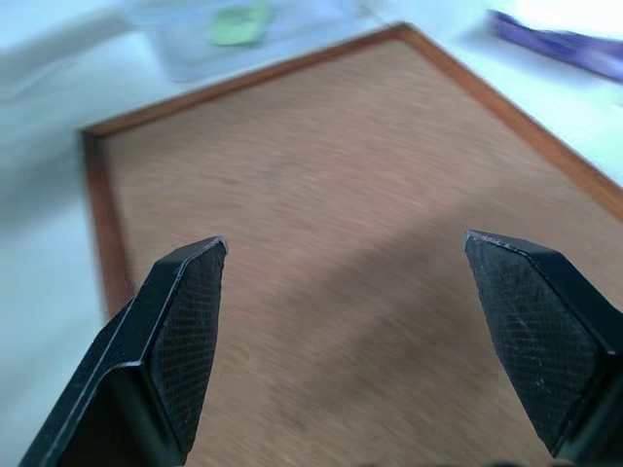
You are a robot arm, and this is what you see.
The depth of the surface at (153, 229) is 9.3 in.
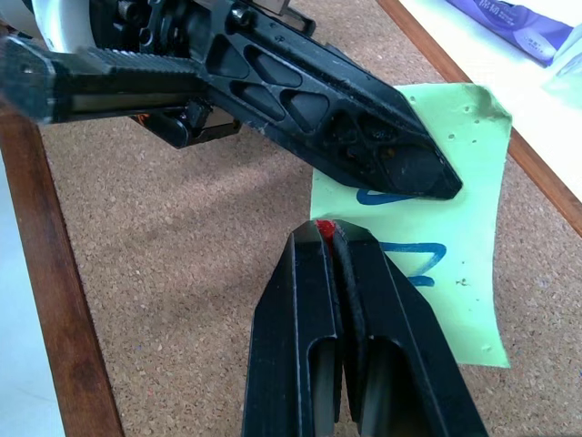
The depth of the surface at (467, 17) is 12.5 in.
